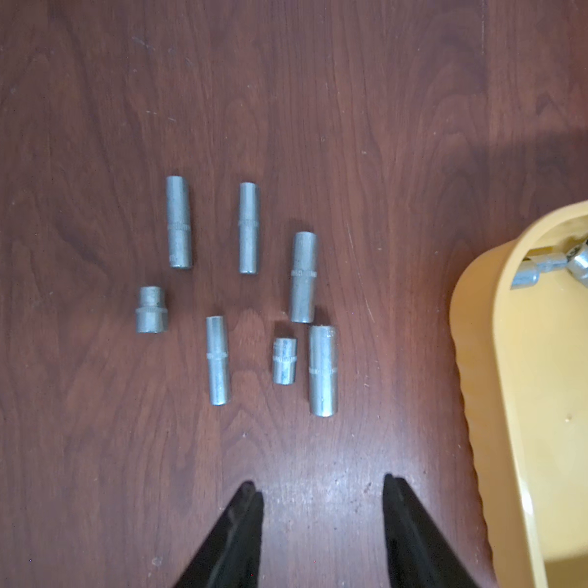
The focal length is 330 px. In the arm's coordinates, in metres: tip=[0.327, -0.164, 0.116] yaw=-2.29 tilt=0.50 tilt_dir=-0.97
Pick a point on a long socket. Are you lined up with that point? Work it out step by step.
Long socket: pixel (217, 341)
Where the gripper would land: (306, 392)
Error right in the picture ≈ -0.050 m
Error up in the picture ≈ 0.028 m
Picture right, in the arm's axes = (cos(yaw), sin(yaw)) = (cos(-2.29), sin(-2.29)) = (-0.659, -0.752)
Picture up, in the arm's axes = (-sin(yaw), cos(yaw)) = (0.752, -0.659)
Move = error right × picture right + error up × picture up = -0.050 × (-0.659, -0.752) + 0.028 × (0.752, -0.659) = (0.054, 0.019) m
New position = tip + move = (0.327, -0.164) + (0.054, 0.019) = (0.381, -0.145) m
Length of the move = √(0.054² + 0.019²) = 0.057 m
Lined up (within 0.02 m)? 0.057 ≥ 0.02, so no
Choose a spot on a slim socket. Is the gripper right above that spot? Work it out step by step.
Slim socket: pixel (178, 190)
Where the gripper would land: (306, 392)
Error right in the picture ≈ -0.070 m
Error up in the picture ≈ 0.106 m
Picture right, in the arm's axes = (cos(yaw), sin(yaw)) = (cos(-2.29), sin(-2.29)) = (-0.659, -0.752)
Picture up, in the arm's axes = (-sin(yaw), cos(yaw)) = (0.752, -0.659)
Move = error right × picture right + error up × picture up = -0.070 × (-0.659, -0.752) + 0.106 × (0.752, -0.659) = (0.126, -0.017) m
New position = tip + move = (0.327, -0.164) + (0.126, -0.017) = (0.453, -0.181) m
Length of the move = √(0.126² + (-0.017)²) = 0.127 m
Lined up (within 0.02 m)? 0.127 ≥ 0.02, so no
